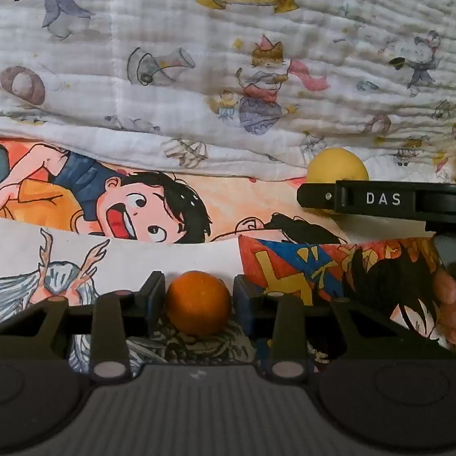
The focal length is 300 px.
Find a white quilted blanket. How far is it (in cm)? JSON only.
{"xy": [199, 48], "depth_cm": 18.6}
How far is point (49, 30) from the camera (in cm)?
16.2
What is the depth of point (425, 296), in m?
0.188
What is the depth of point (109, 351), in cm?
6.6
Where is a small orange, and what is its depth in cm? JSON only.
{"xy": [197, 298], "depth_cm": 13.6}
